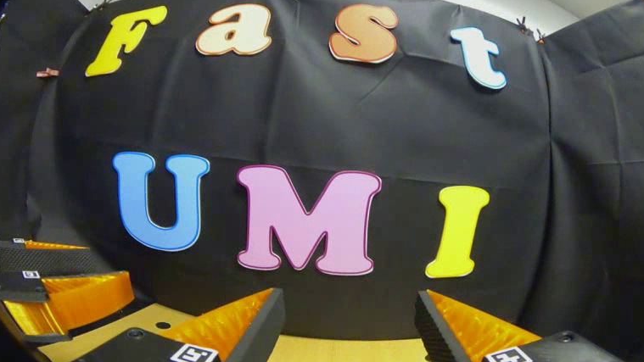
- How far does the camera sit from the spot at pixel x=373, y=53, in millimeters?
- approximately 675 millimetres
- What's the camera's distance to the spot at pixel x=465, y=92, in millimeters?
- approximately 673 millimetres
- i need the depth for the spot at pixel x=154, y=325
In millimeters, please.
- approximately 634 millimetres
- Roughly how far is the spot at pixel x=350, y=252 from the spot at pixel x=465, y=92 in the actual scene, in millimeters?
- approximately 611 millimetres
